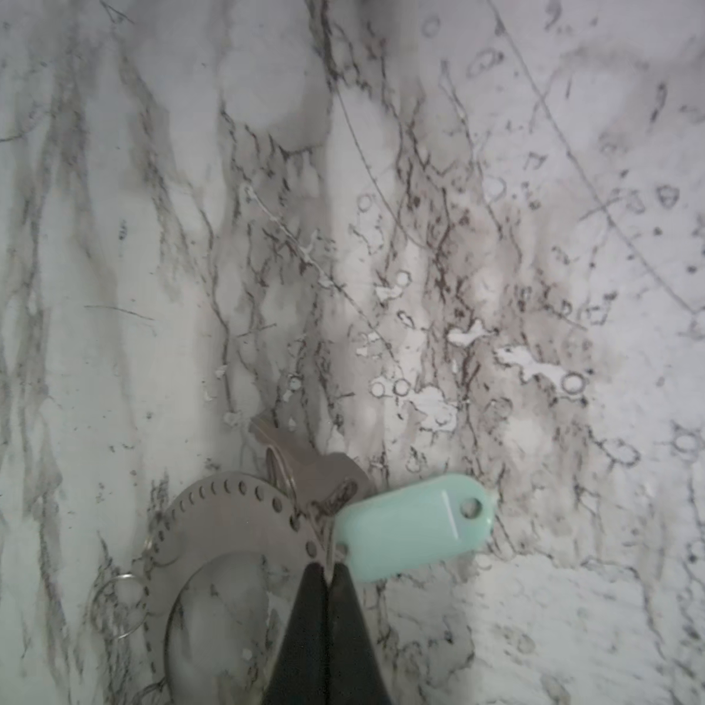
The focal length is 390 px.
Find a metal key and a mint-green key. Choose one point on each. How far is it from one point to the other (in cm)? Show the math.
Metal key: at (309, 470), depth ≈ 13.4 cm
Mint-green key: at (410, 527), depth ≈ 11.4 cm
Difference in the image plane ≈ 3.2 cm
Depth difference = 13.4 − 11.4 = 2.0 cm
Distance = √(difference in the image plane² + depth difference²) = √(3.2² + 2.0²) = 3.8 cm
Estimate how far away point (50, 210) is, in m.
0.223
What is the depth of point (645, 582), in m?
0.099
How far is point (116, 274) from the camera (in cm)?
19.5
